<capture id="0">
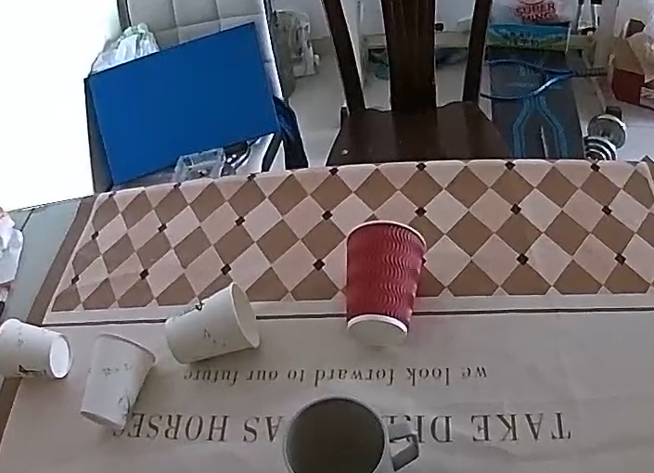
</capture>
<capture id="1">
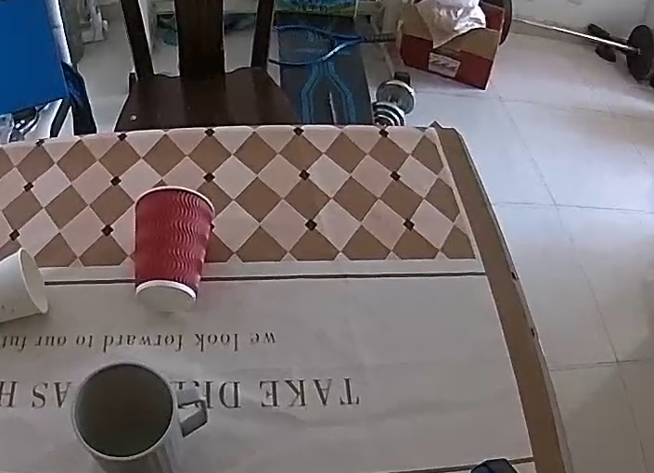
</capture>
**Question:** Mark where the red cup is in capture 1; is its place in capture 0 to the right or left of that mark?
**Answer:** Right.

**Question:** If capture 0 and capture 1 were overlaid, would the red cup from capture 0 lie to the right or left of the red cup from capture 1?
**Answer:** Right.

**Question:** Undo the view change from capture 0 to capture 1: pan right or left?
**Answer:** Left.

